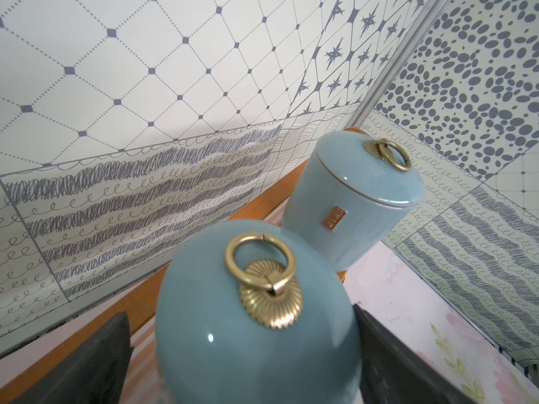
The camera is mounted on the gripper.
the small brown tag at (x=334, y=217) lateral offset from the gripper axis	65 mm right
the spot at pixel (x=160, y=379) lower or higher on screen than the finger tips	lower
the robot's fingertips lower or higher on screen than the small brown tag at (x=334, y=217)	lower
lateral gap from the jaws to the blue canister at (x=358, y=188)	74 mm right
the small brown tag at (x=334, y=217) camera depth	158 mm
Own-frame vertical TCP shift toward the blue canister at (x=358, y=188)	up
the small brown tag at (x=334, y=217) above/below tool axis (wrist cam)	4 mm up
